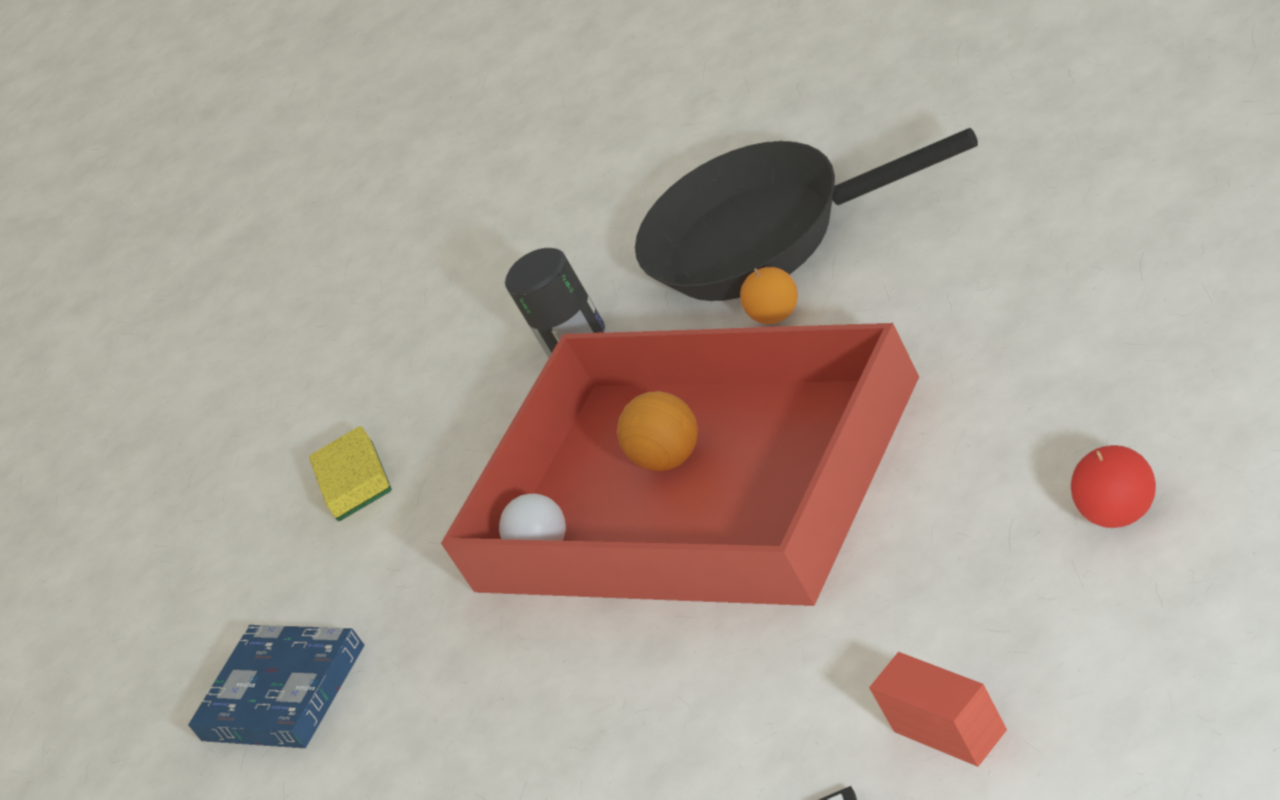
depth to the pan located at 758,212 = 2.79 m
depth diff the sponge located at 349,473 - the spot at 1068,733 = 0.66 m
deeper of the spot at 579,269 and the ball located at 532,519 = the spot at 579,269
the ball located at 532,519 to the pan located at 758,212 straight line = 0.52 m
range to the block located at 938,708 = 2.05 m
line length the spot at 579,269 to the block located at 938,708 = 0.97 m
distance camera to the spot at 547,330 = 2.72 m
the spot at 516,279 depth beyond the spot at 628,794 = 0.48 m
